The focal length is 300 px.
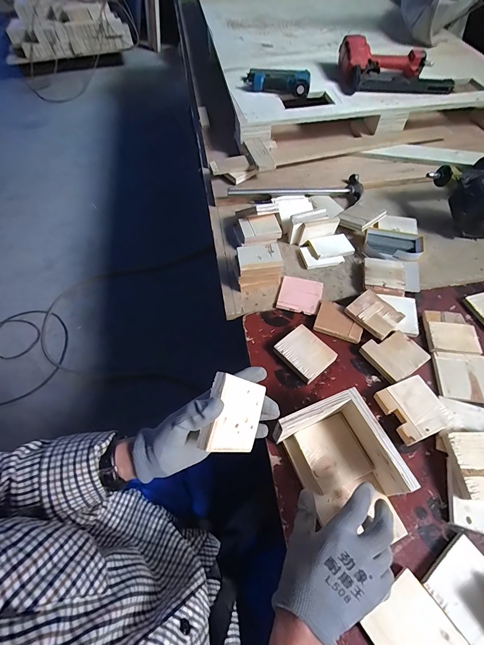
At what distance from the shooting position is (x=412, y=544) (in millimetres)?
412

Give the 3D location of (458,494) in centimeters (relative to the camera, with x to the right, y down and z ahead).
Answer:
(31.4, 25.0, 43.4)

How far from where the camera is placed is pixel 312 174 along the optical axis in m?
0.839

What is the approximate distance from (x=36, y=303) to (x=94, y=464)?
1.257 m

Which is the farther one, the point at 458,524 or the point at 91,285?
the point at 91,285

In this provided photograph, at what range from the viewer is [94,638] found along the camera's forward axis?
20.9cm

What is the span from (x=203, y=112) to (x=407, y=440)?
1097 mm

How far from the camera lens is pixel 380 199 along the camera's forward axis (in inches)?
31.34

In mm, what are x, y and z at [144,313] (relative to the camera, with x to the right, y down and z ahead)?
(-448, -43, 1372)

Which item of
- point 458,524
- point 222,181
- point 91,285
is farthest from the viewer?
point 91,285

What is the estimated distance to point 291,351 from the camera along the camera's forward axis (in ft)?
1.813

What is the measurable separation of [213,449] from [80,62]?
238.6cm

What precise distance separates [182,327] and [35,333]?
60.5 cm

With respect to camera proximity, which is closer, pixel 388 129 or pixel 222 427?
pixel 222 427

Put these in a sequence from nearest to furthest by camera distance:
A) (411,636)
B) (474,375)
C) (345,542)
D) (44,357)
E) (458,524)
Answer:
(345,542) < (411,636) < (458,524) < (474,375) < (44,357)

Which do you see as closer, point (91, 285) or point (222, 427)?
point (222, 427)

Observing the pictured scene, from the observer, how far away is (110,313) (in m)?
1.356

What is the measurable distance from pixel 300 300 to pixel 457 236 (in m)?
0.439

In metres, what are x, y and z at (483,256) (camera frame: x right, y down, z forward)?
(0.555, -0.151, 0.686)

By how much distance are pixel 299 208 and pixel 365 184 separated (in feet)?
0.702

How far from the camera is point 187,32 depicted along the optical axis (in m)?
1.595

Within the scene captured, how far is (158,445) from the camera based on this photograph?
0.324 m

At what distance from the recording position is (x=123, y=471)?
34.6 cm
